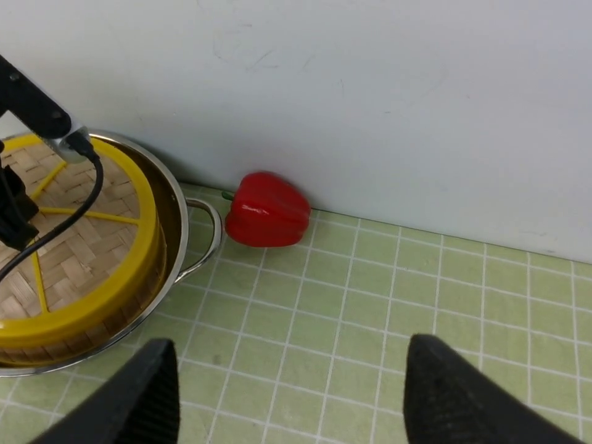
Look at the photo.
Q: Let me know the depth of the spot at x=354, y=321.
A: 58.4cm.
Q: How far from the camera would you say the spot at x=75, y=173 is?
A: 54.4cm.
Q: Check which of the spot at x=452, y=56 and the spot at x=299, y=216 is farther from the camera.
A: The spot at x=299, y=216.
